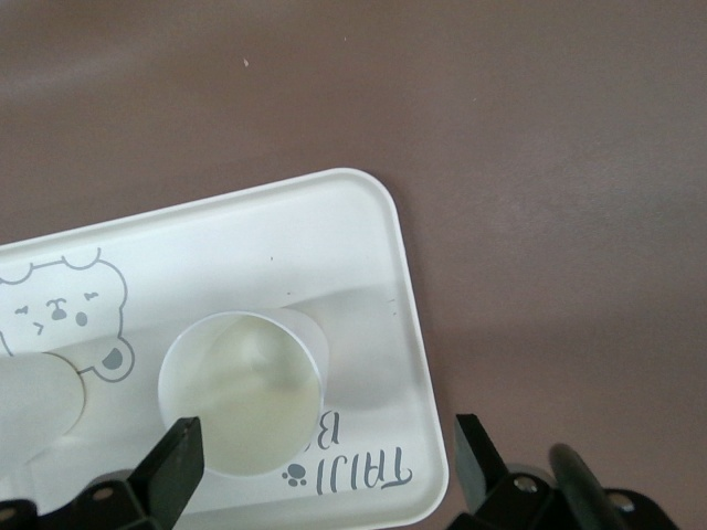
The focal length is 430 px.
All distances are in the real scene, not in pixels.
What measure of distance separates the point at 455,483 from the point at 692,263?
195mm

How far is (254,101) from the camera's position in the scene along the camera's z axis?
0.893 feet

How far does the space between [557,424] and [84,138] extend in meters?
0.357

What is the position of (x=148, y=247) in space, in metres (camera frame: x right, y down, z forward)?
(-0.137, -0.012, 0.281)

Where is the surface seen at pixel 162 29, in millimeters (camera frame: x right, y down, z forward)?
(-126, -155, 276)

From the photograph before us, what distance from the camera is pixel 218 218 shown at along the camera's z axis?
10.83 inches

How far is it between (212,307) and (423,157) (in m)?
0.165

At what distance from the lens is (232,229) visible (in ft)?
0.900

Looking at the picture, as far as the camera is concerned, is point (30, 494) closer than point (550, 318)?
No

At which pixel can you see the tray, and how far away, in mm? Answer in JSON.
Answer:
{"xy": [407, 288], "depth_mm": 260}

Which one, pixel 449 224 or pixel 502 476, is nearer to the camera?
pixel 502 476

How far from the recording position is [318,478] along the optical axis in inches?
10.77

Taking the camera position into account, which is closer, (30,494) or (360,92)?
(360,92)

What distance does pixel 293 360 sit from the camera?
0.892 feet

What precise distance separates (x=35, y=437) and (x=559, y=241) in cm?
32.9

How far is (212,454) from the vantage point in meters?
0.201

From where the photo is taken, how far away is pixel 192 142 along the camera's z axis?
10.90 inches

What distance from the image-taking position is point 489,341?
26.3 centimetres
